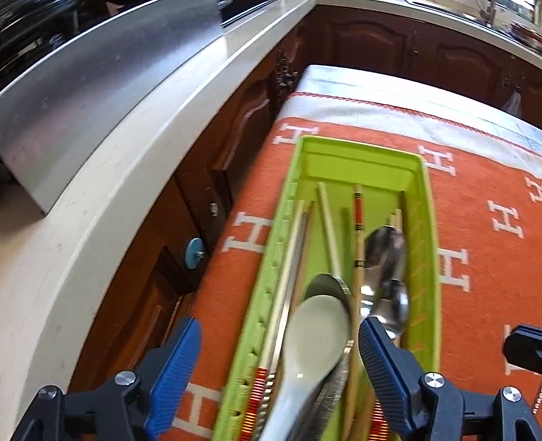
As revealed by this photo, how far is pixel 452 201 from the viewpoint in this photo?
261 millimetres

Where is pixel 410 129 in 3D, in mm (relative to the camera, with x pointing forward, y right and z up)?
(341, 184, 125)

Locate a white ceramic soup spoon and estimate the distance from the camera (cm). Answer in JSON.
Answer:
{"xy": [306, 353], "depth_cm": 17.0}

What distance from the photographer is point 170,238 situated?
0.892 feet

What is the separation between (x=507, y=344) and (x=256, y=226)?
21.2cm

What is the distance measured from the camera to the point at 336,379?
0.517 ft

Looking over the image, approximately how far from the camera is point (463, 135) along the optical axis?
0.336m

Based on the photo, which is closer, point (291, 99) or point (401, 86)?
point (291, 99)

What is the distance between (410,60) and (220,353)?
0.982 meters

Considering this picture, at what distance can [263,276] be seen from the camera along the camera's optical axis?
0.174 m

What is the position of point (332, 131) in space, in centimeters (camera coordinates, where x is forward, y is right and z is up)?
(33.8, 7.4, 11.1)

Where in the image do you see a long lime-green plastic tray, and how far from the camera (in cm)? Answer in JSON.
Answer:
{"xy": [371, 166], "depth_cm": 25.8}

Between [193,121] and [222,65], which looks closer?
[193,121]

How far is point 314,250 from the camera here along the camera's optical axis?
232 millimetres

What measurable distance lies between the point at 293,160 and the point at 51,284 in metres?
0.199

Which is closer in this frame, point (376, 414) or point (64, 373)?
point (64, 373)

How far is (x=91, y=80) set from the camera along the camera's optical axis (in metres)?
0.169

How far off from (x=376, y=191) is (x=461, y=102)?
343mm

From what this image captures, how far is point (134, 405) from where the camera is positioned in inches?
2.43
